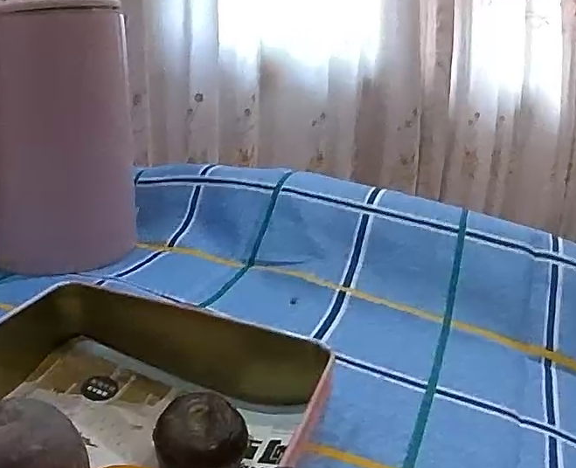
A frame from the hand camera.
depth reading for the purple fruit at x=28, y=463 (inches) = 5
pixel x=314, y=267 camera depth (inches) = 16
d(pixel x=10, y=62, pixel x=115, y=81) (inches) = 3
